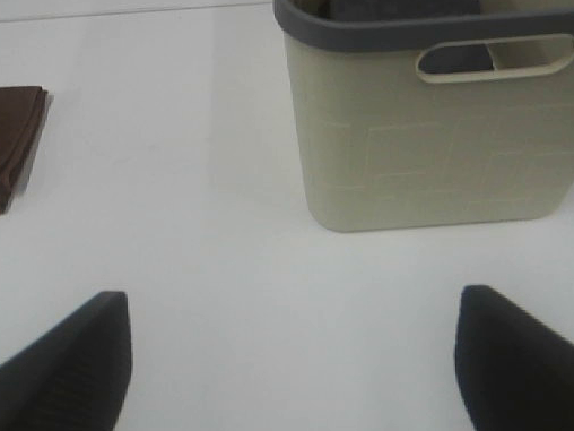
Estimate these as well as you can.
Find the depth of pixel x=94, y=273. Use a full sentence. The depth of pixel x=94, y=273 is 0.461 meters.
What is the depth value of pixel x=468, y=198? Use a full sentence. Along the camera's viewing axis, pixel x=468, y=198 is 0.433 meters out.
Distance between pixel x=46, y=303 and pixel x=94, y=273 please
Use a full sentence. As the crow flies, pixel x=46, y=303 to pixel x=94, y=273 is 0.040 meters.
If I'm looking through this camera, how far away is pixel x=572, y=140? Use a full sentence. Looking through the camera, pixel x=572, y=140 is about 0.378 meters away.
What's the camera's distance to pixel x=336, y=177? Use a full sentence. Pixel x=336, y=177 has a depth from the camera of 0.402 meters.
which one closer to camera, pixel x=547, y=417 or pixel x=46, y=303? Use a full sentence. Comparing how far pixel x=547, y=417 and pixel x=46, y=303 are from the camera, the nearer is pixel x=547, y=417.
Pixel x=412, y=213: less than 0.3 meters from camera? no
